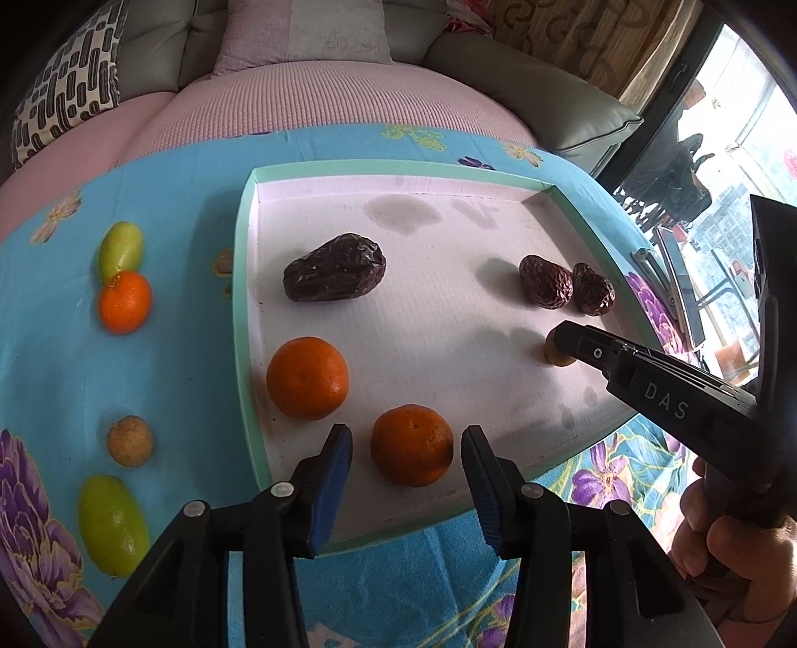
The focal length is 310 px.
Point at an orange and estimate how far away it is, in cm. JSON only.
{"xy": [412, 445], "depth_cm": 11.3}
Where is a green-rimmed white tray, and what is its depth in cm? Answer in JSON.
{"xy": [244, 299], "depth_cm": 13.3}
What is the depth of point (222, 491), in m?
0.11
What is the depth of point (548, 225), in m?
0.27
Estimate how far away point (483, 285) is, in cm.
20.0
